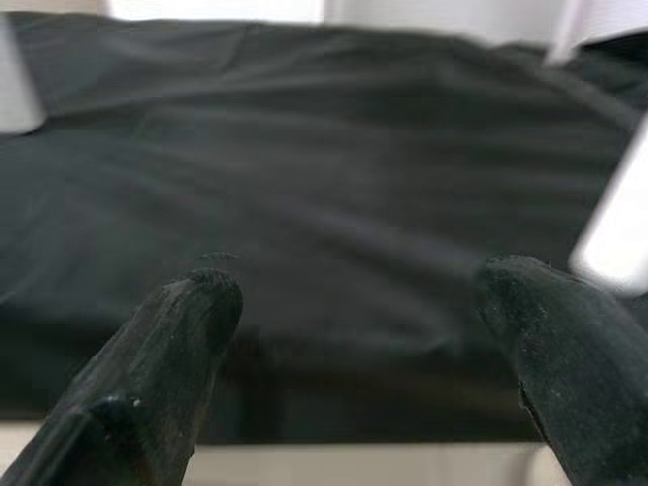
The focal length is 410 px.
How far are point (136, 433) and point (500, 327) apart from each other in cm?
7.5

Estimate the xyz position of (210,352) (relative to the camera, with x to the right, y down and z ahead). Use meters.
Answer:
(-0.023, 0.023, 0.082)

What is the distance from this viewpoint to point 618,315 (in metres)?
0.067

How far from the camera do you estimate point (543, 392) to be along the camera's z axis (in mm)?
75

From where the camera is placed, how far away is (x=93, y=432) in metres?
0.056

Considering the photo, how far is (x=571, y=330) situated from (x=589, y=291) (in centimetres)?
1.1

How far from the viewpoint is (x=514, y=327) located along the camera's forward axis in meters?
0.084

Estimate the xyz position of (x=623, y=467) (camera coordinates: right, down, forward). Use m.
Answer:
(0.044, 0.034, 0.060)

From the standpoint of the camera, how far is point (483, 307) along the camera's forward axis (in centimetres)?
10.1

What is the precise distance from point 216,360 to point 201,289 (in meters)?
0.015

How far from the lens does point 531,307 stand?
78mm

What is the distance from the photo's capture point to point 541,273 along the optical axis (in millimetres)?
82

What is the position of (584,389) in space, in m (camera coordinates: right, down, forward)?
(0.041, 0.024, 0.064)

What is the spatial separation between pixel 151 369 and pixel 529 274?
0.072m

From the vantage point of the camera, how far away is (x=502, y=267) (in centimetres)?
9.1

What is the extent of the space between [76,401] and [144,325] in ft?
0.050

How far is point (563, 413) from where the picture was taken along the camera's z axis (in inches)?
2.73
